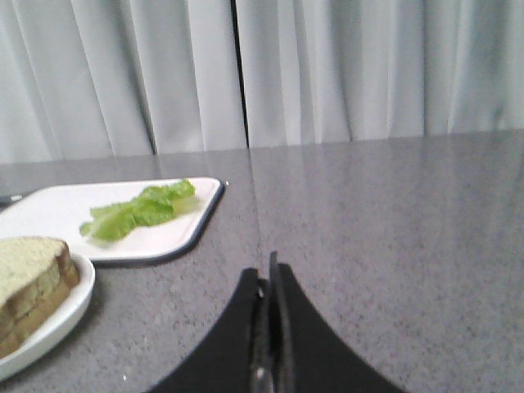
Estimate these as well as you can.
The Euclidean distance from the gripper fingertips to the plate at (22, 358) is 0.245m.
